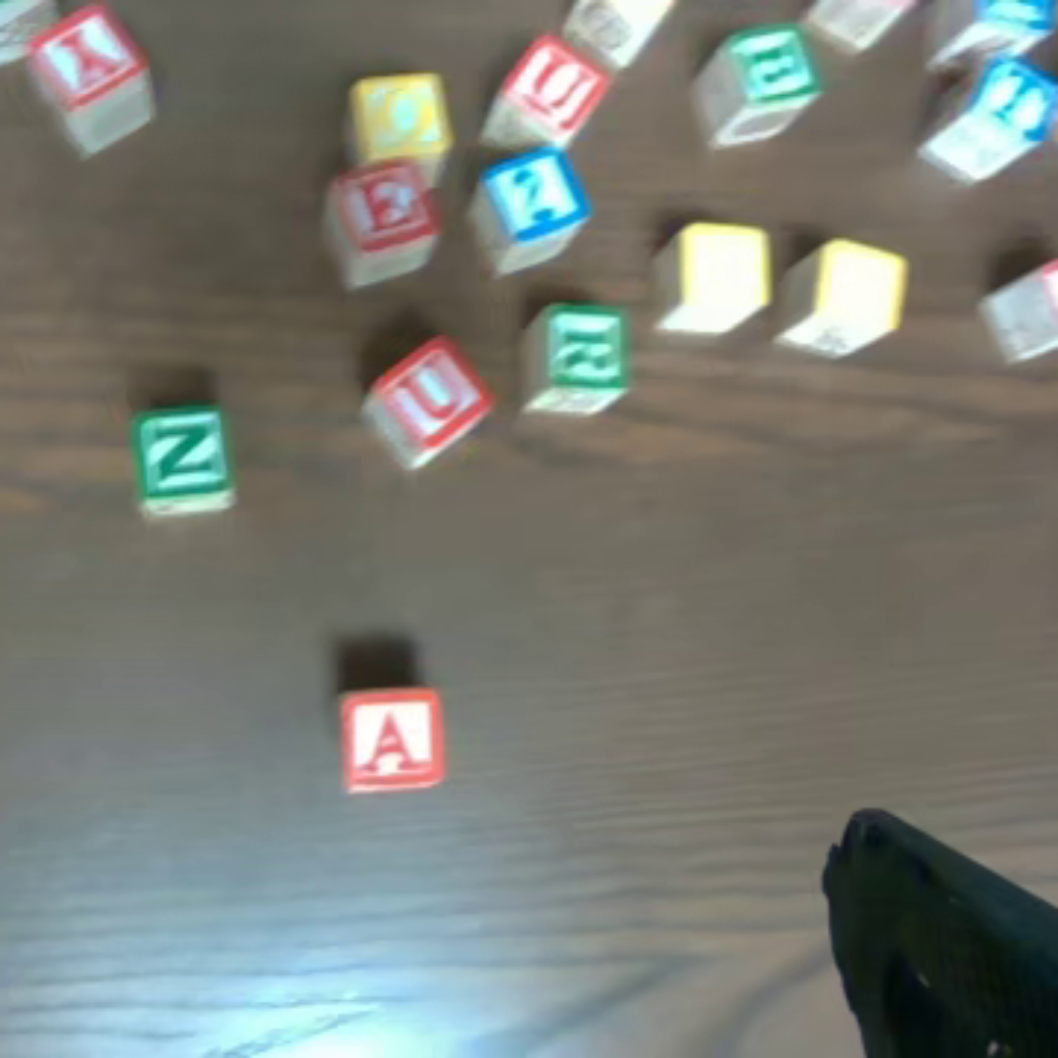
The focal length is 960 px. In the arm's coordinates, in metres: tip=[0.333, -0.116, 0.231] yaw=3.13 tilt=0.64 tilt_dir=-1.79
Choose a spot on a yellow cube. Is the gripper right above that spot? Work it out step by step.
Yellow cube: at (715, 260)
Spot straight below the gripper: (278, 745)
Error right in the image ≈ 0.148 m
Error up in the image ≈ 0.172 m
Image right, in the arm's axes = (cos(yaw), sin(yaw)) = (cos(3.13), sin(3.13)) = (-1.000, 0.012)
Image up, in the arm's axes = (-sin(yaw), cos(yaw)) = (-0.012, -1.000)
Move = error right × image right + error up × image up = 0.148 × (-1.000, 0.012) + 0.172 × (-0.012, -1.000) = (-0.150, -0.170) m
Target = tip + move = (0.333, -0.116) + (-0.150, -0.170) = (0.183, -0.286) m
Distance to move = √((-0.150)² + (-0.170)²) = 0.227 m
Lined up (within 0.02 m)? 0.227 ≥ 0.02, so no
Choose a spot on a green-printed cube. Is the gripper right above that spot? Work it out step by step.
Green-printed cube: at (186, 471)
Spot straight below the gripper: (278, 745)
Error right in the image ≈ -0.033 m
Error up in the image ≈ 0.088 m
Image right, in the arm's axes = (cos(yaw), sin(yaw)) = (cos(3.13), sin(3.13)) = (-1.000, 0.012)
Image up, in the arm's axes = (-sin(yaw), cos(yaw)) = (-0.012, -1.000)
Move = error right × image right + error up × image up = -0.033 × (-1.000, 0.012) + 0.088 × (-0.012, -1.000) = (0.032, -0.088) m
Target = tip + move = (0.333, -0.116) + (0.032, -0.088) = (0.365, -0.204) m
Distance to move = √(0.032² + (-0.088)²) = 0.094 m
Lined up (within 0.02 m)? 0.094 ≥ 0.02, so no
